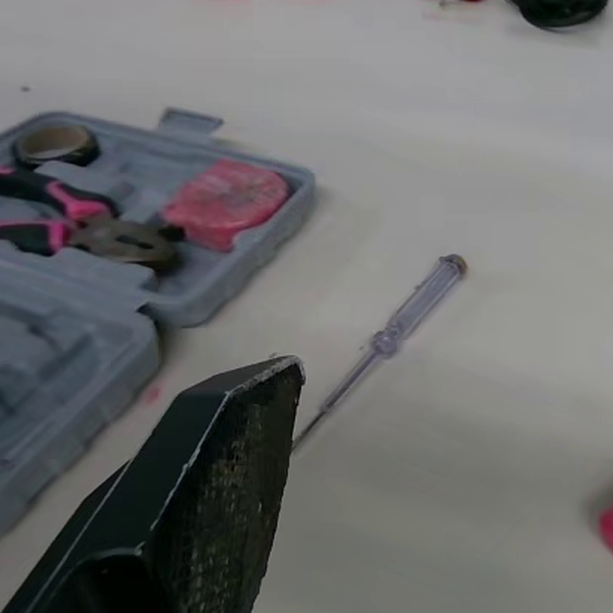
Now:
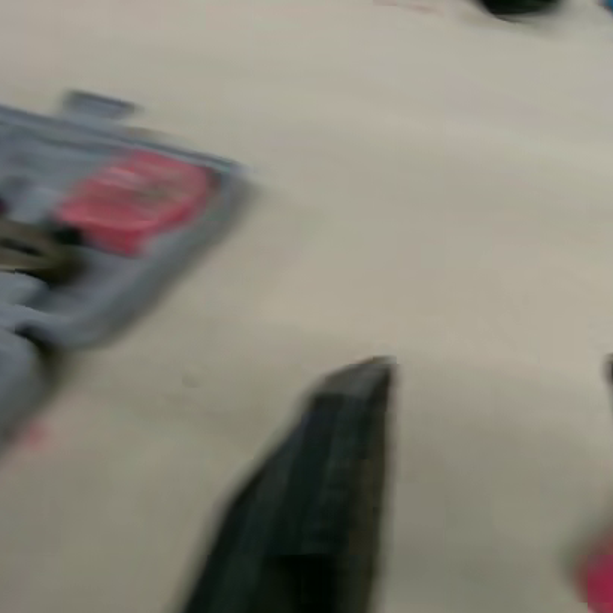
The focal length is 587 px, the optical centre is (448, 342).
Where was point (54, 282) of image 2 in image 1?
[161, 273]
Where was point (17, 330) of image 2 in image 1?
[139, 310]
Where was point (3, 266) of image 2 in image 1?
[122, 258]
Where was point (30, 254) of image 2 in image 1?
[144, 248]
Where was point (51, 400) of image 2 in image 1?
[165, 367]
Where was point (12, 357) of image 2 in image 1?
[139, 331]
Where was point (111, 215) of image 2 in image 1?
[206, 216]
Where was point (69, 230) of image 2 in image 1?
[173, 228]
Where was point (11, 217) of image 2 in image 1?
[125, 217]
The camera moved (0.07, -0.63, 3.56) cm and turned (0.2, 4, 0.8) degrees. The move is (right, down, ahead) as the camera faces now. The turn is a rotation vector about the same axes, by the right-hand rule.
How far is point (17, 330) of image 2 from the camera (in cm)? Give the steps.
Same point in image 1: (139, 310)
Lens distortion: too large to triangulate
Depth ≈ 19.5 cm
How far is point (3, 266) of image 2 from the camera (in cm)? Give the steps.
Same point in image 1: (122, 258)
Lens distortion: too large to triangulate
Depth ≈ 22.0 cm
